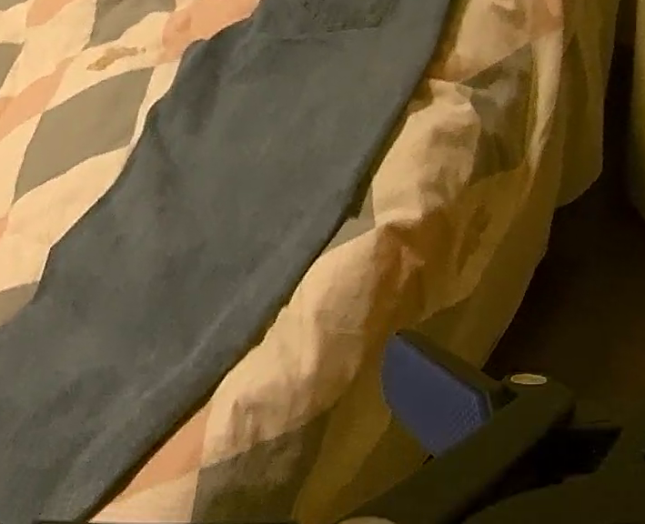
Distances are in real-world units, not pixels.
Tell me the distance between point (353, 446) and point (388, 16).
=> The distance separating point (353, 446) and point (388, 16) is roughly 44.3 centimetres.
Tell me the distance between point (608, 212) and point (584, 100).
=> The distance separating point (608, 212) and point (584, 100) is roughly 36.3 centimetres.
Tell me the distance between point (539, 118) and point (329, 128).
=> The distance separating point (539, 118) and point (329, 128) is roughly 27.8 centimetres.
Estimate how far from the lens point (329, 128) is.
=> The camera depth at point (329, 128) is 62.8 centimetres.
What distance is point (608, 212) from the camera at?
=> From where the picture was taken, point (608, 212) is about 122.1 centimetres away.
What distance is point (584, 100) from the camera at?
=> The depth of point (584, 100) is 92.7 centimetres.
